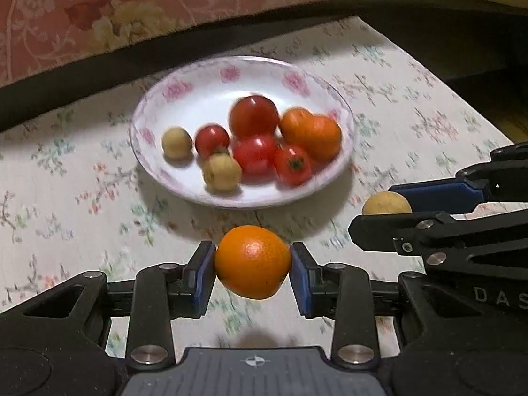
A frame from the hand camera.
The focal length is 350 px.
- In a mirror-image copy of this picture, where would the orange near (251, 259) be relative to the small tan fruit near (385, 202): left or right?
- right
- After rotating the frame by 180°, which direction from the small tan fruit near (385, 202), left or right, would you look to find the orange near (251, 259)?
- right
